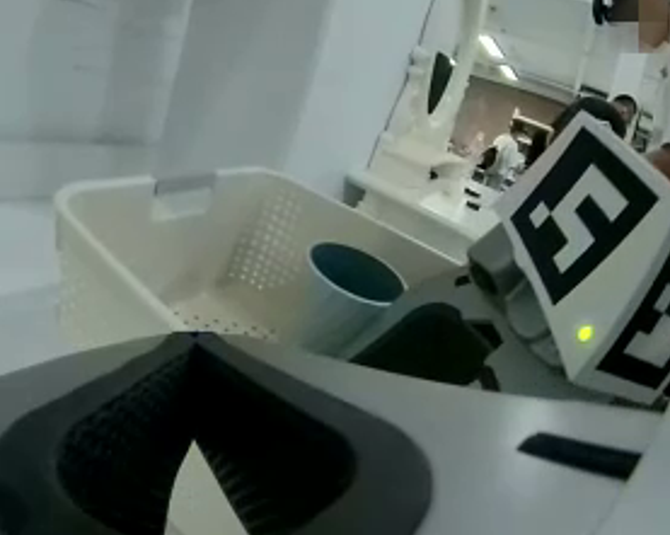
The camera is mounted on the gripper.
Query: What distance is there between point (88, 221) and point (487, 85) (inches)?
Result: 247.8 inches
Query: Report the depth value at point (487, 85). Give it in inches.
Result: 209.9 inches
Query: Is point (88, 221) set back farther from the camera than point (151, 490)? Yes or no?
Result: Yes
Query: Estimate how far from the lens point (262, 294) is. Give it in inches.
Result: 16.2 inches
Query: Give the depth of point (344, 199) relative to the camera. Give it in inches.
Result: 48.2 inches
Query: What's the distance to point (90, 318) from the camera position (inches)?
Result: 6.9 inches
Query: For this image, determine the depth of point (35, 323). Give it in inches.
Result: 9.5 inches
